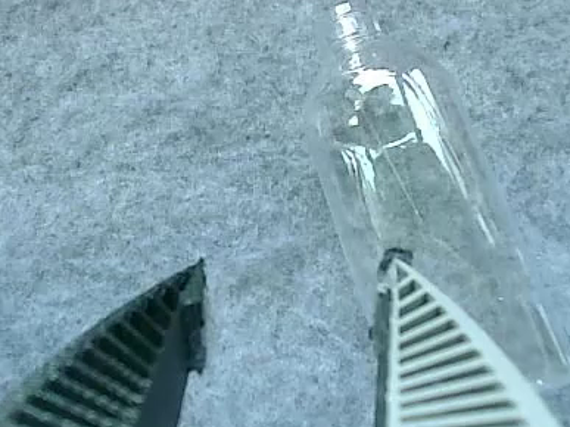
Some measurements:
Give me the range from the camera to the bare bottle at (x=414, y=174). -> 198 mm
In this picture, how far from the camera is point (x=140, y=25)? -> 212 mm
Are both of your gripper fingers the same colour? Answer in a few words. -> No, one looks dark, one pale.
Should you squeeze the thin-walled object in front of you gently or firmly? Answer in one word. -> Gently
Estimate depth: point (x=472, y=228). -> 194 mm
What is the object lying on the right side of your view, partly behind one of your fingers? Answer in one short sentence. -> It is a clear, empty bottle lying on its side.
